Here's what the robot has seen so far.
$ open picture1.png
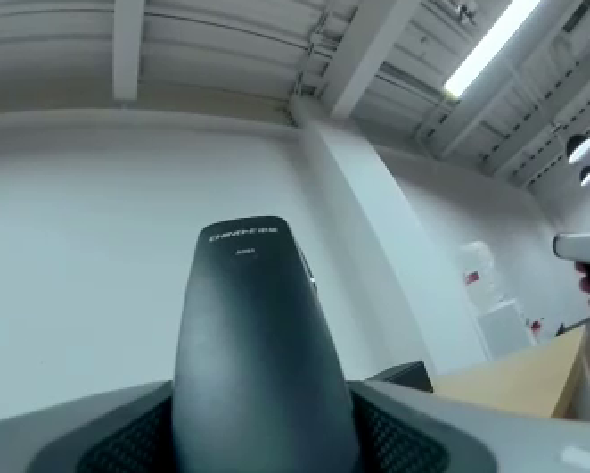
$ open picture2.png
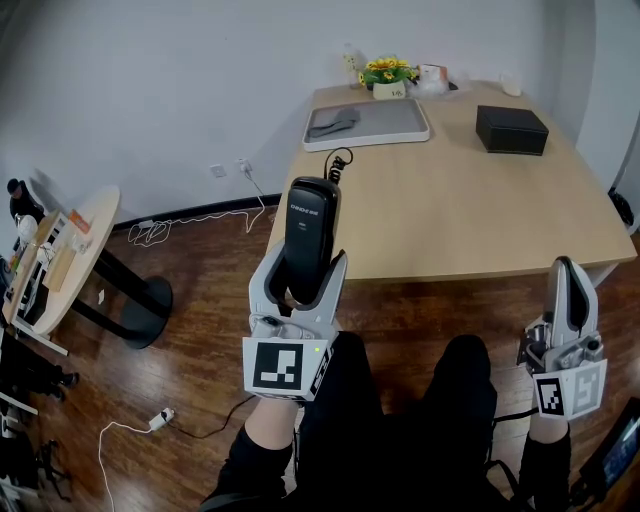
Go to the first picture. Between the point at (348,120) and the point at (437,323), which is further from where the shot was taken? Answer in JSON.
{"result": "point at (348,120)"}
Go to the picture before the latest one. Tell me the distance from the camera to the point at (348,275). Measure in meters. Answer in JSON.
{"result_m": 1.62}
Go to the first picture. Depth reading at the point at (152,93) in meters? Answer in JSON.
{"result_m": 1.59}
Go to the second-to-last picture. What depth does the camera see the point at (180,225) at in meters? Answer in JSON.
{"result_m": 1.31}
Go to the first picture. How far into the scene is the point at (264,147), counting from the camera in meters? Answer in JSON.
{"result_m": 1.94}
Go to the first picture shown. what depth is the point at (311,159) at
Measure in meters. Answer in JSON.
{"result_m": 2.02}
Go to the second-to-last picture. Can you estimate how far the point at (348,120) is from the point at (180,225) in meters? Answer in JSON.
{"result_m": 1.69}
